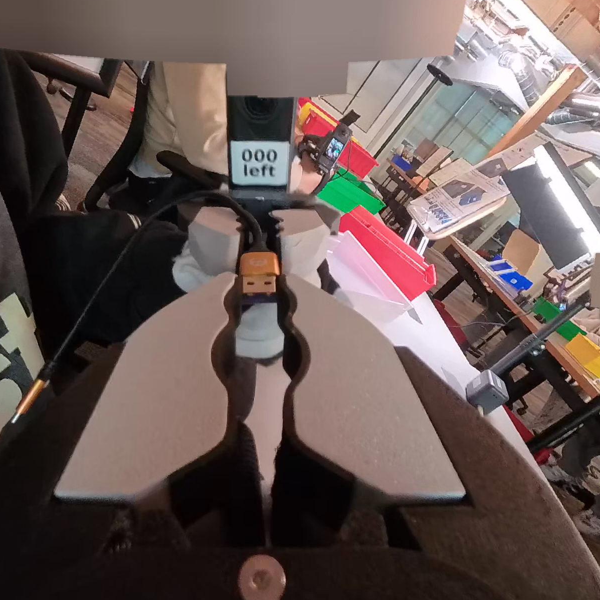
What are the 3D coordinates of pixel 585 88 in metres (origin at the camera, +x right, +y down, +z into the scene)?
(3.387, -2.555, 5.259)

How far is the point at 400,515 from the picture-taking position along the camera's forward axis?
0.210 ft

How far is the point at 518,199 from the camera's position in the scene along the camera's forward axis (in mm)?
907

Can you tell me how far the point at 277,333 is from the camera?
24.7 cm

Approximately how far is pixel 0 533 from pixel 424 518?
6.3 centimetres

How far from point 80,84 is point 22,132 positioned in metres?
0.279

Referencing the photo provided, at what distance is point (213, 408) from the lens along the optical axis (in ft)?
0.253

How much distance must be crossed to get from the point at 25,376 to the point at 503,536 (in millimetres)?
300

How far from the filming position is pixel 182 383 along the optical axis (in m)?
0.082

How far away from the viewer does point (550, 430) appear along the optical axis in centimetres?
167.6

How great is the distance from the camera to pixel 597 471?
8.027 ft

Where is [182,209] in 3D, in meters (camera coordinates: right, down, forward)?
(-0.066, -0.050, 0.217)

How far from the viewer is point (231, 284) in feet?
0.387

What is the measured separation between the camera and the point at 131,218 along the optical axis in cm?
36.9

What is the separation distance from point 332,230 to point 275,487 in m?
0.263

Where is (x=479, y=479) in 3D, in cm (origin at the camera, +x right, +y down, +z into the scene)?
(2.9, 3.0, 6.9)
